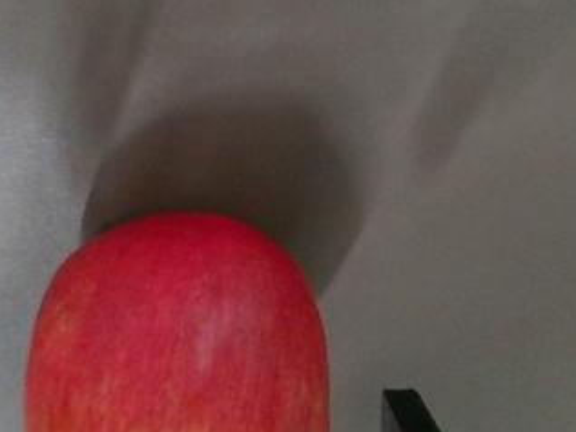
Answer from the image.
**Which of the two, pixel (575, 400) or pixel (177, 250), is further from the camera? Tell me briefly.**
Looks like pixel (575, 400).

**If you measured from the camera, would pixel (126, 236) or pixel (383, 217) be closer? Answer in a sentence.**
That would be pixel (126, 236).

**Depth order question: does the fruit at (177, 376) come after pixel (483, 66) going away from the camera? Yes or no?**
no

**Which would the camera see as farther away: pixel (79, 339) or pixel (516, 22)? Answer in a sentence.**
I'd go with pixel (516, 22).

